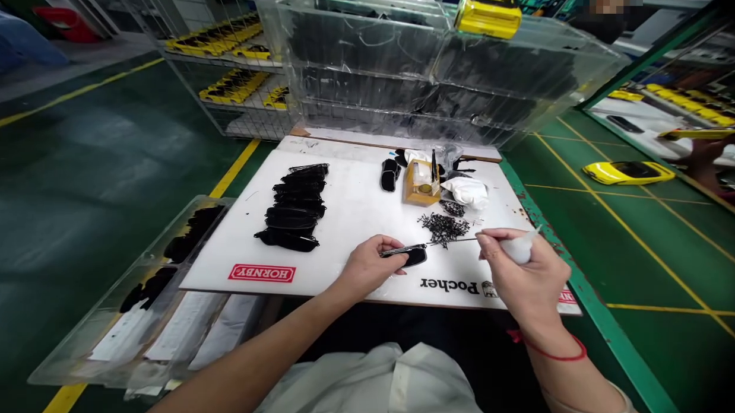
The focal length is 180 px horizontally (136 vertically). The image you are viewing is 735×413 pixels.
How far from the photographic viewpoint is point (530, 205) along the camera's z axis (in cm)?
45.7

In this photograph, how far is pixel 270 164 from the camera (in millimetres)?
402

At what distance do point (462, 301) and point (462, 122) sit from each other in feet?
1.773

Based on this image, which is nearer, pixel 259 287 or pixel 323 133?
pixel 259 287

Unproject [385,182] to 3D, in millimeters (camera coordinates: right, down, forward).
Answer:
(39, -71, 406)

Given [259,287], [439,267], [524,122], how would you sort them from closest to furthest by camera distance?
[259,287], [439,267], [524,122]

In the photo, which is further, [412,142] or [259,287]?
[412,142]

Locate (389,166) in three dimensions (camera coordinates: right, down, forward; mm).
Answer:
(53, -125, 434)

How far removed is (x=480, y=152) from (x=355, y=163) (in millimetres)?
379

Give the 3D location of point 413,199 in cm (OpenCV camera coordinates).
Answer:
(8.7, -1.7, 35.2)

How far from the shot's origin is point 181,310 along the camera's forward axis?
571 mm

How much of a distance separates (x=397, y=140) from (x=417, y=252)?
1.379 feet

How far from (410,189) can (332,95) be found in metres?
0.348

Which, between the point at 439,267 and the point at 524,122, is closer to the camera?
the point at 439,267

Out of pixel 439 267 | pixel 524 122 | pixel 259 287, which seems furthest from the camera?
pixel 524 122

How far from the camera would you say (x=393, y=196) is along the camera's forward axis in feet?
1.290

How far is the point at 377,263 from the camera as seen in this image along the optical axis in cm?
23.9

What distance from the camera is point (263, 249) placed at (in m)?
0.288

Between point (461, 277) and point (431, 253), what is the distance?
0.214 feet

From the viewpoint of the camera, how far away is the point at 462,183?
0.377 metres

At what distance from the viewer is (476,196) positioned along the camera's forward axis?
1.206 feet

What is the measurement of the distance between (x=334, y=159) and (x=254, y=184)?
0.616 feet

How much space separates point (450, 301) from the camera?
282mm
